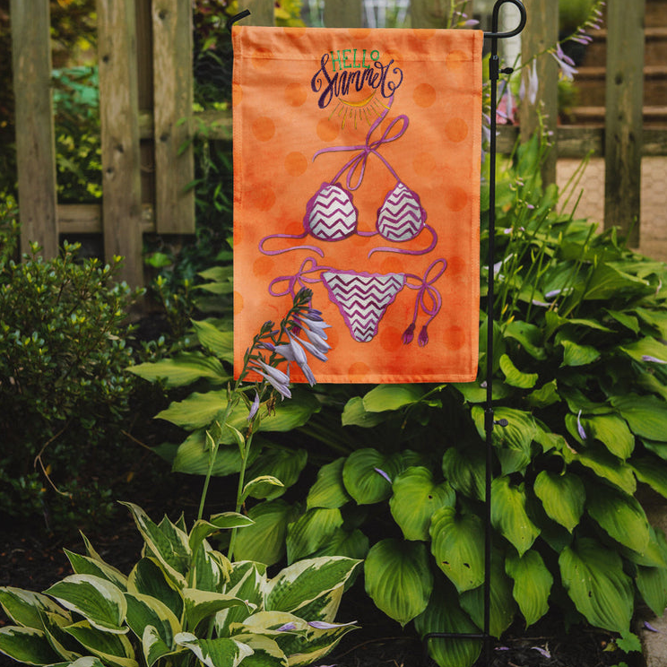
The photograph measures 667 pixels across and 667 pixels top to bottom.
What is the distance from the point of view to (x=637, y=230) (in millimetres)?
3659

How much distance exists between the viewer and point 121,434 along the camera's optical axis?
2.66 m

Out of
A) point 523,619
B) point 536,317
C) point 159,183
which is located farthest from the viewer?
point 159,183

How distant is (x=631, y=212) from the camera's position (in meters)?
3.53

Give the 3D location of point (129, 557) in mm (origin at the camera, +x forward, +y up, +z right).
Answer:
(2469, -706, -644)

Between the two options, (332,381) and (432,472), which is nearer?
(332,381)

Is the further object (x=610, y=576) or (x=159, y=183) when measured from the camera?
(x=159, y=183)

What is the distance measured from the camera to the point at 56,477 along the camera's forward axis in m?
2.66

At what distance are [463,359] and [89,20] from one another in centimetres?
363

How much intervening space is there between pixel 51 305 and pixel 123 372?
12.2 inches

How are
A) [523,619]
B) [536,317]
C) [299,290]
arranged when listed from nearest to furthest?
[299,290] → [523,619] → [536,317]

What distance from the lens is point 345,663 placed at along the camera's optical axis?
206cm

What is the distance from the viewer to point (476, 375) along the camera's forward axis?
2.08m

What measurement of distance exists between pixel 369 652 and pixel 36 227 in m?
2.36

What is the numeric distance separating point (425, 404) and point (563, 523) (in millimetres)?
516

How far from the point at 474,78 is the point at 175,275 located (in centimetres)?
202

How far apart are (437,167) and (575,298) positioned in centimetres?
80

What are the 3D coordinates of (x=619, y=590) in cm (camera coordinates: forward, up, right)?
(206, -68, 76)

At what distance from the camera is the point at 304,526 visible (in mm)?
2113

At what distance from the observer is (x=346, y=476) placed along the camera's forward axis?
2.17m

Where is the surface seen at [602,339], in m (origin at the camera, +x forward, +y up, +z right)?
(2.52, -0.02, 0.87)

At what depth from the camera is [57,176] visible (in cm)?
373

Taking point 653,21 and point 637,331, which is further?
point 653,21
